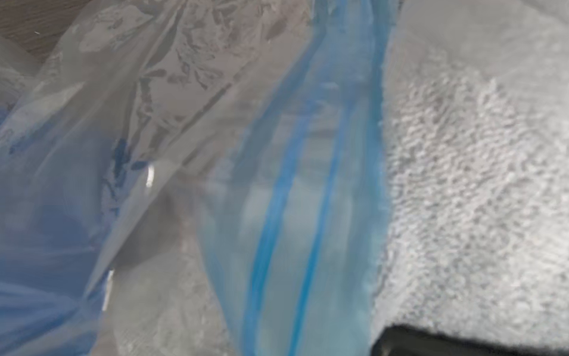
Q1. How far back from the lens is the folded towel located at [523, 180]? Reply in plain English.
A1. 2.8 inches, roughly.

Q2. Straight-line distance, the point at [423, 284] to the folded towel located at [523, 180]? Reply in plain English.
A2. 1.1 inches

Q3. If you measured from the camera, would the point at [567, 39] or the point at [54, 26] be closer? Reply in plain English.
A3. The closer one is the point at [567, 39].

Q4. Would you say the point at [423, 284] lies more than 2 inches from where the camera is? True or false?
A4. True.

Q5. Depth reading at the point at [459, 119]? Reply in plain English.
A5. The depth is 2.9 inches.

